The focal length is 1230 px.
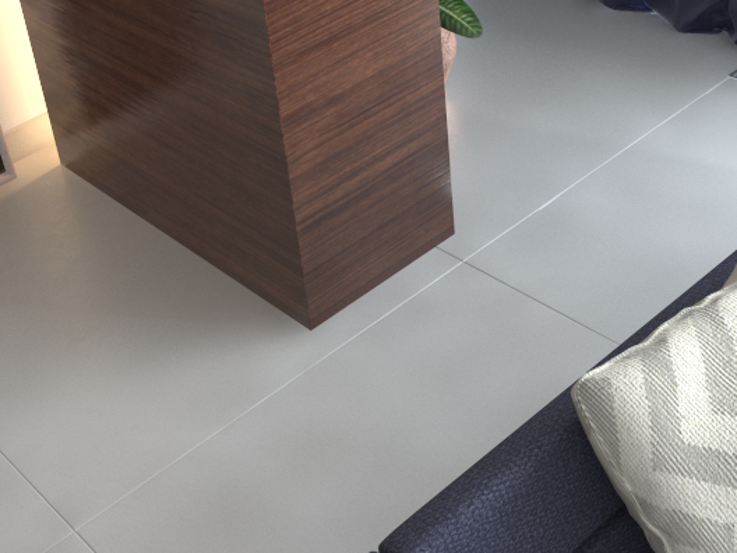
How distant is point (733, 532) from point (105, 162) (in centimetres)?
200

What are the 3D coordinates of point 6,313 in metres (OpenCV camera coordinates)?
(-0.84, 0.09, 2.84)

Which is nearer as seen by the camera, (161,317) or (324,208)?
(324,208)

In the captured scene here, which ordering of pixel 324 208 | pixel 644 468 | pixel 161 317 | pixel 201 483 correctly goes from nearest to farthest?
pixel 644 468, pixel 201 483, pixel 324 208, pixel 161 317

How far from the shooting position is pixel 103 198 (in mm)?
3184

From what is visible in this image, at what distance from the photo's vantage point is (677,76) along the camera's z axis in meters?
3.42

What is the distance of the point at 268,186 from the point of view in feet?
8.34

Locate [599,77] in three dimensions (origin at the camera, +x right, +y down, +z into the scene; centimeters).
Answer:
(64, -55, 345)

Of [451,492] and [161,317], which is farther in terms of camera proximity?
[161,317]

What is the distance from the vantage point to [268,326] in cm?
274

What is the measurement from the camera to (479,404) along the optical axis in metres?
2.51

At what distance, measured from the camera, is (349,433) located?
2470 millimetres

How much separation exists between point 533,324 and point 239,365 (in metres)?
0.62

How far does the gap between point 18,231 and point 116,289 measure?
1.32 ft

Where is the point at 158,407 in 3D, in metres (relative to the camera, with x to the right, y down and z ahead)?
(-0.43, 0.27, 2.56)

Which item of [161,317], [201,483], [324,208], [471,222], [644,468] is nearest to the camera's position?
[644,468]

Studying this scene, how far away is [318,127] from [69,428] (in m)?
0.80

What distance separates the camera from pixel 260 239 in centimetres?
268

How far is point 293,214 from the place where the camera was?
2.52 metres

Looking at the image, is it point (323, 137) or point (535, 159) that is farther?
point (535, 159)

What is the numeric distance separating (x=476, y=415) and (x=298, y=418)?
0.35 meters

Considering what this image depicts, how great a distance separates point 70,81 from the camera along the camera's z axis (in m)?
3.03

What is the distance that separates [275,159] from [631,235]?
0.89 meters
